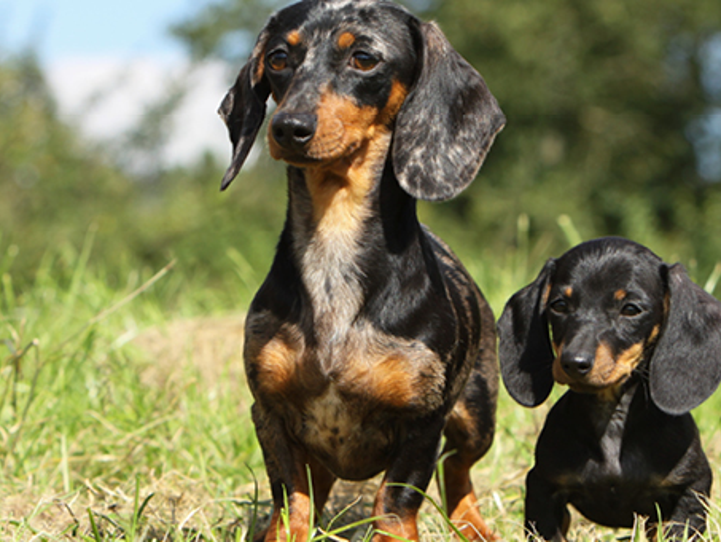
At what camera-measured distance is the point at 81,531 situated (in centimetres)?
294

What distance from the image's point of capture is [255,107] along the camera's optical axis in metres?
3.04

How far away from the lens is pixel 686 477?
2.80 m

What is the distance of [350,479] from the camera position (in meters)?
2.95

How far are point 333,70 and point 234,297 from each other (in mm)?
4611

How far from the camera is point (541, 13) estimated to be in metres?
20.3

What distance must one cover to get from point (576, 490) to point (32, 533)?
1.65 meters

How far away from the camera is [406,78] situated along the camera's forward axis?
9.40 ft

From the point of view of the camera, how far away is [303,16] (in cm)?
287

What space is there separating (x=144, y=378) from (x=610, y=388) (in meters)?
2.96

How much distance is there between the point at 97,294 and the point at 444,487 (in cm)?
316

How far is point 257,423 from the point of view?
293 centimetres

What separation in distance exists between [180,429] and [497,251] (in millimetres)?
12060

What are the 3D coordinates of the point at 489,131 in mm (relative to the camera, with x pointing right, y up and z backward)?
(366, 395, -2866)

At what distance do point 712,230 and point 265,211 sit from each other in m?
8.37

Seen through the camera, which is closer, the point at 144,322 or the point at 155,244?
the point at 144,322

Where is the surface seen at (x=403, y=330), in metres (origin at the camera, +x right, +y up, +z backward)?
(0.12, -0.16, -2.72)

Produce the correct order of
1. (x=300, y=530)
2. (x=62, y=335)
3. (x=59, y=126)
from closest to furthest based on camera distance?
(x=300, y=530) → (x=62, y=335) → (x=59, y=126)

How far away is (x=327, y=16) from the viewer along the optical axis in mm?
2832

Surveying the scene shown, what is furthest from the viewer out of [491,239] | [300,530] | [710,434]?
[491,239]

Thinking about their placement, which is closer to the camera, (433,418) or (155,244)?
(433,418)

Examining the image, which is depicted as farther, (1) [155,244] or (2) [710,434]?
(1) [155,244]

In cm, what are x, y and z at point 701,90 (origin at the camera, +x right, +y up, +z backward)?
(717, 380, -2117)
